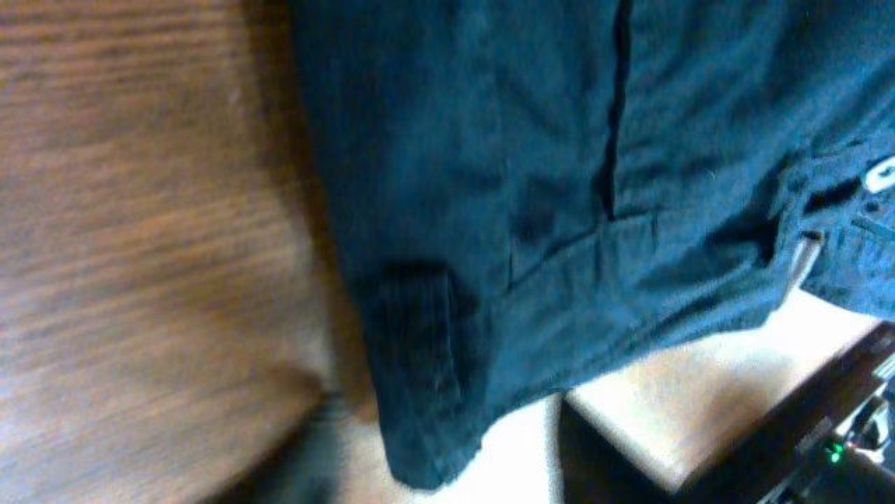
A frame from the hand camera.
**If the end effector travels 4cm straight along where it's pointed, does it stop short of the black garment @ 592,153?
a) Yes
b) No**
b)

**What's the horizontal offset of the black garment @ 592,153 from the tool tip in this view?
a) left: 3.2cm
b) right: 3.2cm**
b)

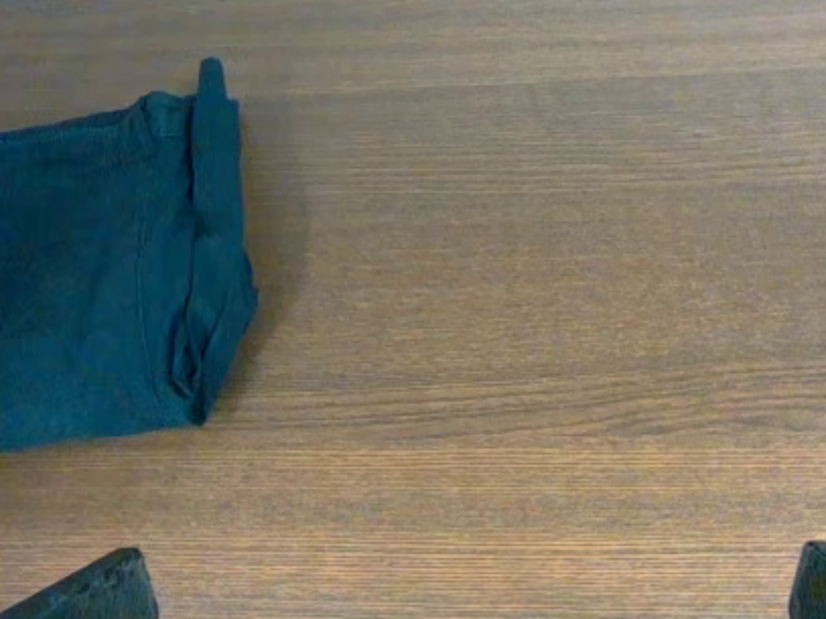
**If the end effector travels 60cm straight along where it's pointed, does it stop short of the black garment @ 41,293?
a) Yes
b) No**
b)

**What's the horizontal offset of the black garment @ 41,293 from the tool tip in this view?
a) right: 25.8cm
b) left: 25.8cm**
b)

